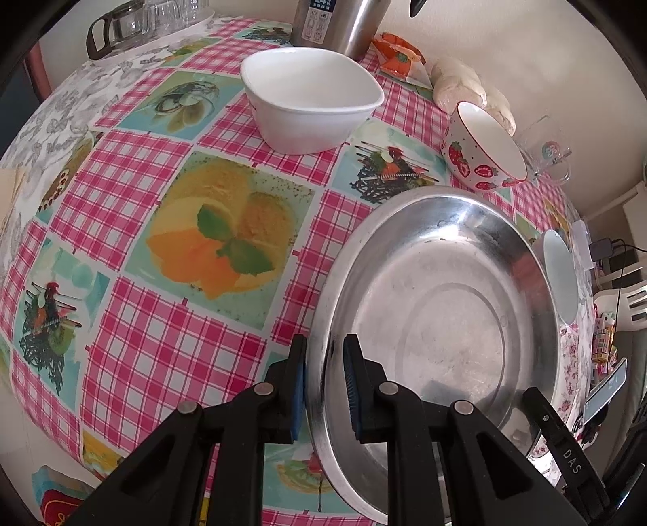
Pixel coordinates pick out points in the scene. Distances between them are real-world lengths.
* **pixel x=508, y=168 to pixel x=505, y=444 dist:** 11.7 inches
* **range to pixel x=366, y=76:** 6.5 inches
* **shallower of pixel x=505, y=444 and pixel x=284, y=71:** pixel x=505, y=444
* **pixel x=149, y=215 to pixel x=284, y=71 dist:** 7.0 inches
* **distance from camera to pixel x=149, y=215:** 6.1 inches
